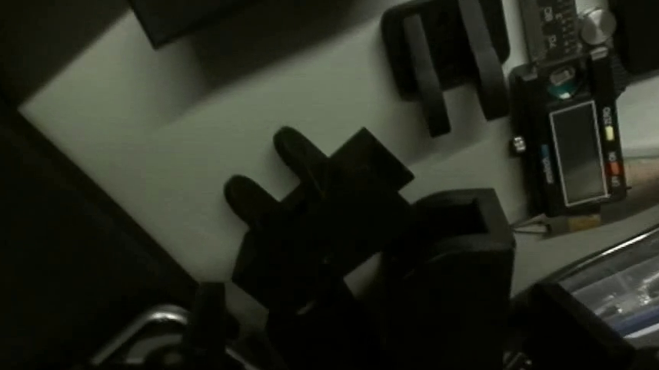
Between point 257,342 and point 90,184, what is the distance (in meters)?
0.114

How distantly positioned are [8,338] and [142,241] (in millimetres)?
90

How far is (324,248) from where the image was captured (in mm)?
218

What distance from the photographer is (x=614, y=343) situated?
131mm

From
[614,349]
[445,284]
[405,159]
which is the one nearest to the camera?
[614,349]

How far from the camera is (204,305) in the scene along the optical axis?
0.449 ft

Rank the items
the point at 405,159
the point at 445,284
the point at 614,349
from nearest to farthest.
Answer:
the point at 614,349, the point at 445,284, the point at 405,159

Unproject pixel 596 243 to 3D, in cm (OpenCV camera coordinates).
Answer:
(11.1, 2.5, 24.7)

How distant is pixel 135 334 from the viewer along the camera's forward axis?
0.242 metres

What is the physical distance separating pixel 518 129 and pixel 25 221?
0.206 meters

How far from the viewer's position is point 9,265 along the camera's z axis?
0.782 feet

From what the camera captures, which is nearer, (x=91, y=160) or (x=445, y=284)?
(x=445, y=284)

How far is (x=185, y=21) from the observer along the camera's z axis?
0.561 ft

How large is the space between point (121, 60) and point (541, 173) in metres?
0.168

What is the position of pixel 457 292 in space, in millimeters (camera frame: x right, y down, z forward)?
(47, 40, 212)

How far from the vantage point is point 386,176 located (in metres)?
0.232

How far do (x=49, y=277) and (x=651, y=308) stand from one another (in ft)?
0.817

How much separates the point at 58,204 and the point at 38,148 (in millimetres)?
25

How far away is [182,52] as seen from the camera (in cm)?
21.8

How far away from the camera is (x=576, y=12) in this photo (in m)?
0.205

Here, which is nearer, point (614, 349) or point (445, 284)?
point (614, 349)

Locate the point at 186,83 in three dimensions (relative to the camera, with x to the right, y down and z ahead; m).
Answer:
(-0.057, -0.041, 0.223)

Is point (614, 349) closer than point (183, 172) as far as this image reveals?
Yes
